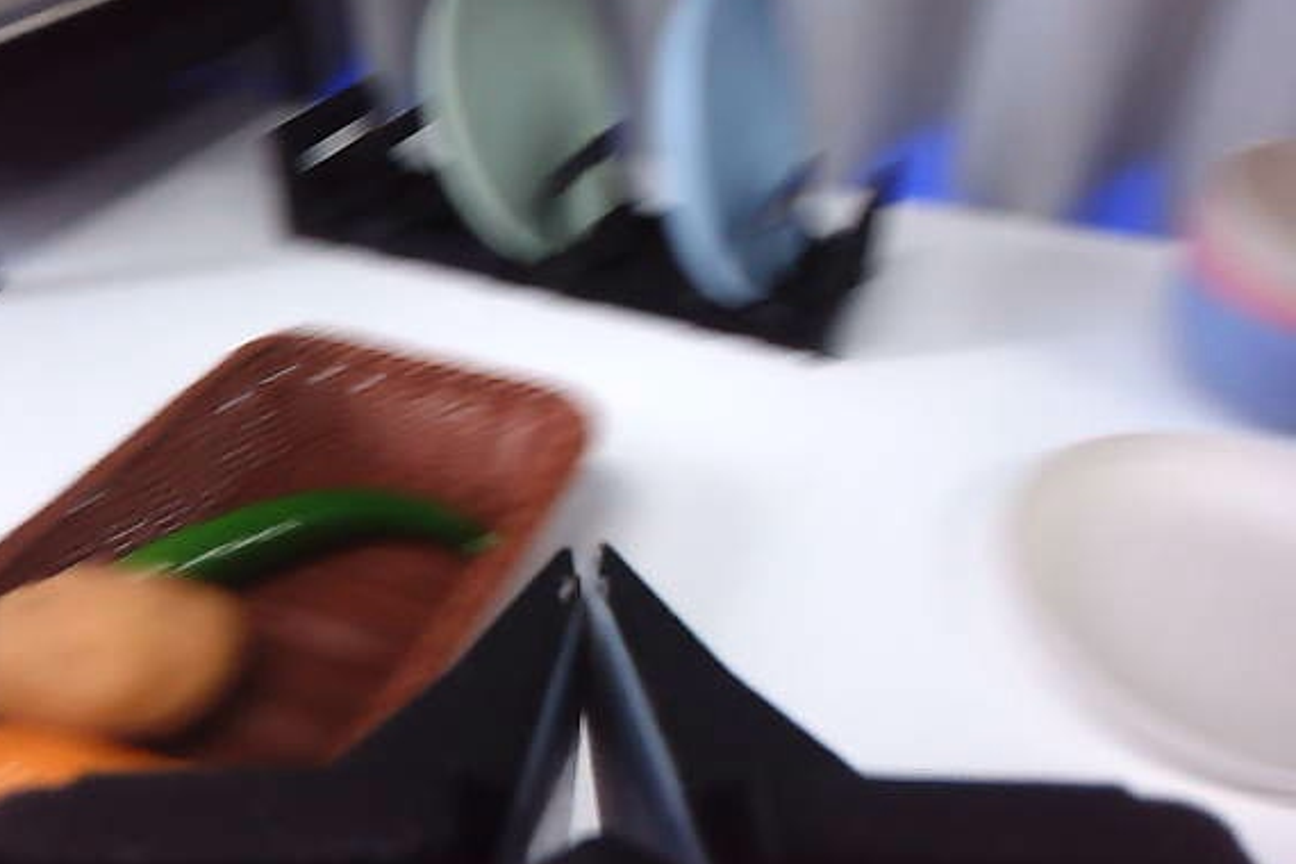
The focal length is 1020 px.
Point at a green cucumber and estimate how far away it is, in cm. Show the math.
Pixel: (308, 526)
Opposite edges: (116, 561), (458, 512)
Apparent span = sqrt((458 - 116)^2 + (561 - 512)^2) = 345 px
Physical span ≈ 14.3 cm
Depth = focal length * physical span / apparent span = 1020 * 14.3 / 345 = 42.3 cm
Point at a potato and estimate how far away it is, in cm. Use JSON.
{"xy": [105, 644], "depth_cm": 35.3}
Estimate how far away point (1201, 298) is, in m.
0.535
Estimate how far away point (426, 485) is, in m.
0.511
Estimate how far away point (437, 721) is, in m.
0.086
